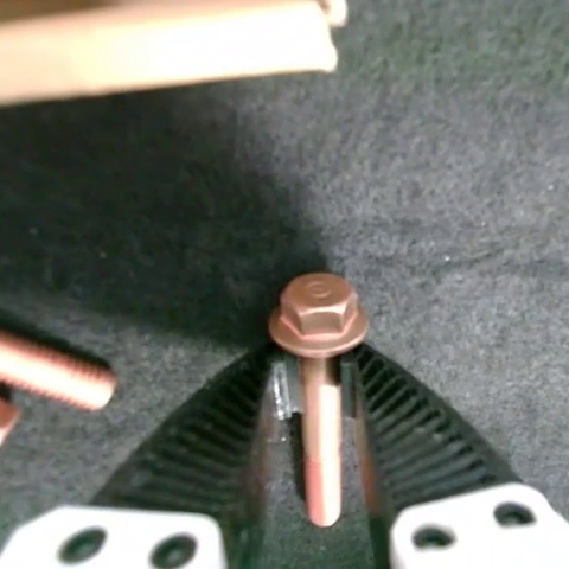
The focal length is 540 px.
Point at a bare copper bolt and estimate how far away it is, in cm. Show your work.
Position in the image: (30, 366)
Opposite edges: (41, 395), (57, 352)
Size in pixels = sqrt((57 - 41)**2 + (395 - 352)**2) = 46 px
True size ~ 1.0 cm
Depth = focal length * true size / size in pixels = 540 * 1.0 / 46 = 11.7 cm
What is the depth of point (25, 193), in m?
0.112
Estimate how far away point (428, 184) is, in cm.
12.3
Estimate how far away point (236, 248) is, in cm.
12.3
